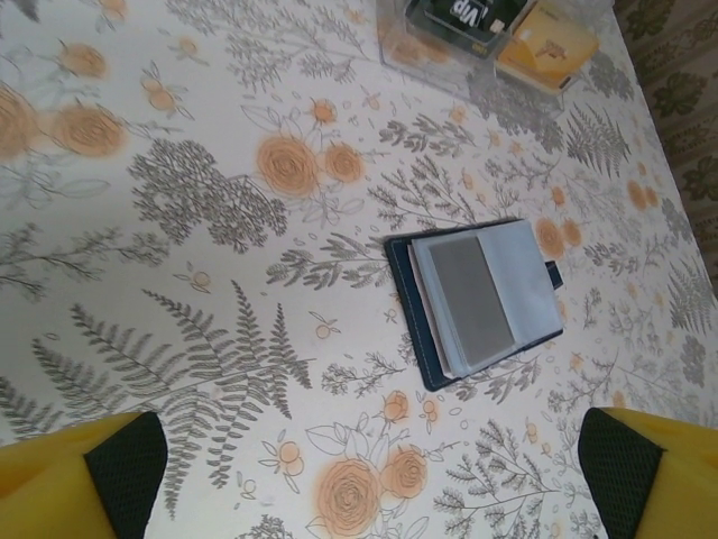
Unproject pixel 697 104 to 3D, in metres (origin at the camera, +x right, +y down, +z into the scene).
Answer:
(0.500, -0.247, 0.646)

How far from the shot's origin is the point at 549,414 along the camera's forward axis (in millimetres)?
340

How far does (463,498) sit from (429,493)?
1.14 inches

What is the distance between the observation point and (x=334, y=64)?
12.43 inches

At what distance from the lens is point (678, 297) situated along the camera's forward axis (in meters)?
0.522

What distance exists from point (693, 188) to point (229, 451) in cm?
75.3

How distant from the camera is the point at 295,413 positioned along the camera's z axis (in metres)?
0.232

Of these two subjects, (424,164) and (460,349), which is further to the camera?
(424,164)

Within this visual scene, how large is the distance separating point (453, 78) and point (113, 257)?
0.318m

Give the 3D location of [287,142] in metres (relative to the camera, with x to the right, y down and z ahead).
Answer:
(-0.047, -0.081, 0.275)

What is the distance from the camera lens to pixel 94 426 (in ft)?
0.273

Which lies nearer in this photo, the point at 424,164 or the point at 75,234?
the point at 75,234

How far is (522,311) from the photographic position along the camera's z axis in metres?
0.335

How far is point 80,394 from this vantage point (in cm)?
18.3

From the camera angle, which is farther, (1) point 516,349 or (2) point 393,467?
(1) point 516,349

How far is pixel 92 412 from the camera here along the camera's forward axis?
18.4 cm

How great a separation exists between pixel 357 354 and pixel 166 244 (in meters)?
0.122
